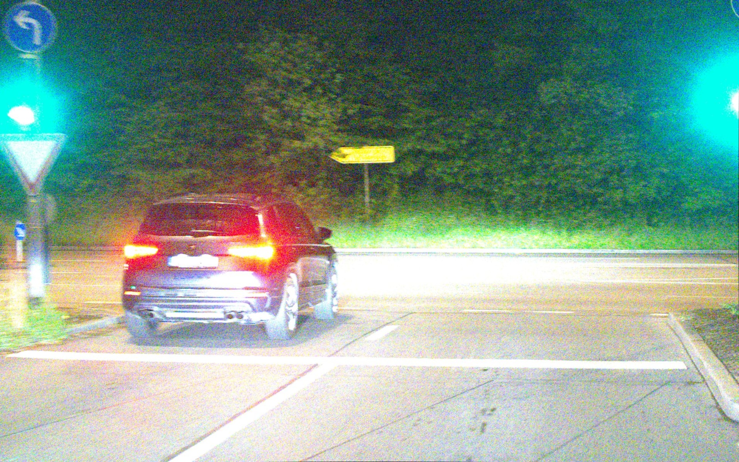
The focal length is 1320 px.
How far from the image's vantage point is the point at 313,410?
9615 mm

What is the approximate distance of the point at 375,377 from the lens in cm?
1137

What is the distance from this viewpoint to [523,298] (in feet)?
68.0

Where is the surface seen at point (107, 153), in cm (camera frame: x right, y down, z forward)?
(-881, -246, 4486)

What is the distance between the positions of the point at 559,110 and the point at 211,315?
28.3 m

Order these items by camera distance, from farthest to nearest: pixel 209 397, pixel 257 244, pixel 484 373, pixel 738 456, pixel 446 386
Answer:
1. pixel 257 244
2. pixel 484 373
3. pixel 446 386
4. pixel 209 397
5. pixel 738 456

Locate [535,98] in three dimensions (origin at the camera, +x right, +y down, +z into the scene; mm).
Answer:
(5553, -4180, 43397)

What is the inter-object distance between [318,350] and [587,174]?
27.5 metres

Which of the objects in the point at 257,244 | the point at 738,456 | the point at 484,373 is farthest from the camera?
the point at 257,244

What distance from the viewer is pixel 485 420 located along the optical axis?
9321mm

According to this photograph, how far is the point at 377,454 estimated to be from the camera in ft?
26.2

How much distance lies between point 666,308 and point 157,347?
826 centimetres

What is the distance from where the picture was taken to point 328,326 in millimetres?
16172

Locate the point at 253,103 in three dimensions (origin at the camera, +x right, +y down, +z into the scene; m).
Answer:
(-3.76, -4.06, 43.91)

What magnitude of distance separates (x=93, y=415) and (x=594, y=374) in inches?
181

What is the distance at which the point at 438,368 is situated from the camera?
12.0 metres

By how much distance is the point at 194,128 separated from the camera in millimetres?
44295

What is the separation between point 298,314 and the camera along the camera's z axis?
14079 millimetres

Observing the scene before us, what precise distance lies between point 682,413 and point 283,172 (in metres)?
33.6

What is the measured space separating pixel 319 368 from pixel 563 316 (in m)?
6.30

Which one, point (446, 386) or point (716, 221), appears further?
point (716, 221)

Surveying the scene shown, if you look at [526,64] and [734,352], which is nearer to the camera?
[734,352]
